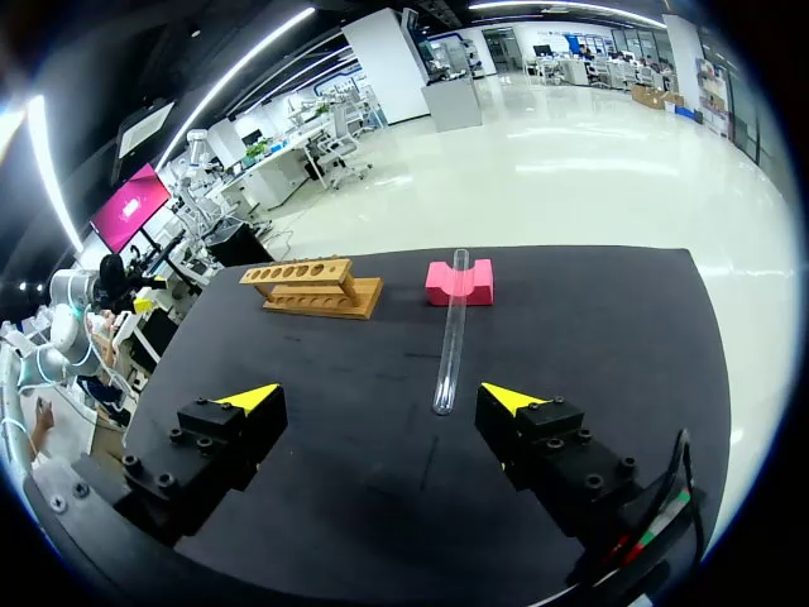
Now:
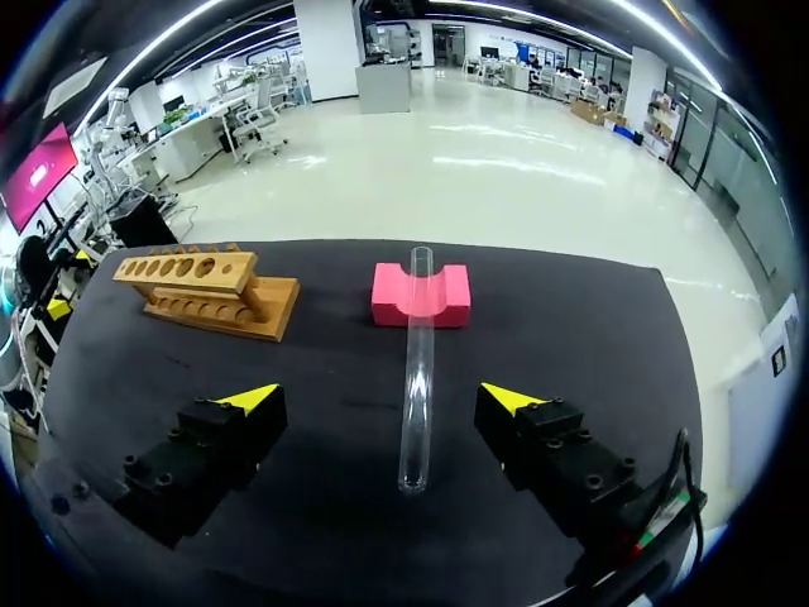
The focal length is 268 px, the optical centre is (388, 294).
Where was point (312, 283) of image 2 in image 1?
[391, 281]
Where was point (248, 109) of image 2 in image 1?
[328, 138]
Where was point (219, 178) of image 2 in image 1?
[310, 204]
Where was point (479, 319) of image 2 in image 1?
[506, 298]
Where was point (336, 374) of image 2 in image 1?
[404, 337]
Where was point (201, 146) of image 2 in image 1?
[288, 175]
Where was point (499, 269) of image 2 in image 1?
[527, 262]
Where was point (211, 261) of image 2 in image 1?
[321, 265]
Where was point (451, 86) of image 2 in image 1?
[518, 92]
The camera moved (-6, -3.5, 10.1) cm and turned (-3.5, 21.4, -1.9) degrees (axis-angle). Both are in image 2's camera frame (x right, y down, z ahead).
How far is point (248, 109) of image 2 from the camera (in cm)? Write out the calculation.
Same point in image 1: (328, 138)
Lens distortion: too large to triangulate
Depth by eye ≈ 230.4 cm
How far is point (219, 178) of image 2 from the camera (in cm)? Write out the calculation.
Same point in image 1: (310, 204)
Lens distortion: too large to triangulate
Depth by eye ≈ 231.4 cm
